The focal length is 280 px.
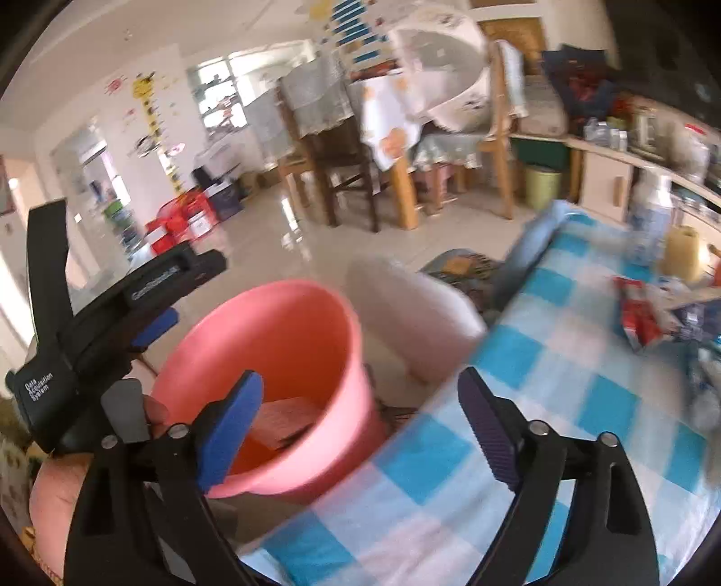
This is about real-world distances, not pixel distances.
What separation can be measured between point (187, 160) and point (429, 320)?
322.6 centimetres

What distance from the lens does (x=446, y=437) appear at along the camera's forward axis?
0.576 feet

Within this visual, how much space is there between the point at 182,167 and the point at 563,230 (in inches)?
129.20

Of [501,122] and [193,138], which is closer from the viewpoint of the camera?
[501,122]

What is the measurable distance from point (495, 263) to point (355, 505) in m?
0.599

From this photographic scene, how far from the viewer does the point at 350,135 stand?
1097 millimetres

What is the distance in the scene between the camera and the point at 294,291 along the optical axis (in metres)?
0.283

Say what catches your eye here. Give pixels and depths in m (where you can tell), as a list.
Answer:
- blue-and-white checked cloth (563, 383): 0.175 m
- bucket (289, 325): 0.304 m
- whitish round container (406, 325): 0.314 m
- plastic bottle (654, 217)

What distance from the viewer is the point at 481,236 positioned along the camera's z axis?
1.186 m

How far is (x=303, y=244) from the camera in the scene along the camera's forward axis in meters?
1.594

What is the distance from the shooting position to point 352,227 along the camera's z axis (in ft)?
5.137

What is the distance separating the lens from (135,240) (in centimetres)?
295.1

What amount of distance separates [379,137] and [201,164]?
236.9 centimetres

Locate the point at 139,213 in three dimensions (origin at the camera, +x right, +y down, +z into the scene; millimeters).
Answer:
(-2360, -900, 2130)

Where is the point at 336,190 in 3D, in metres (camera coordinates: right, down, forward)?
(-0.146, -0.615, 1.495)

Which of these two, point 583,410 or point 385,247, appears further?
point 385,247

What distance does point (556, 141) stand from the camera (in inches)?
36.29

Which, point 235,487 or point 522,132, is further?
point 522,132
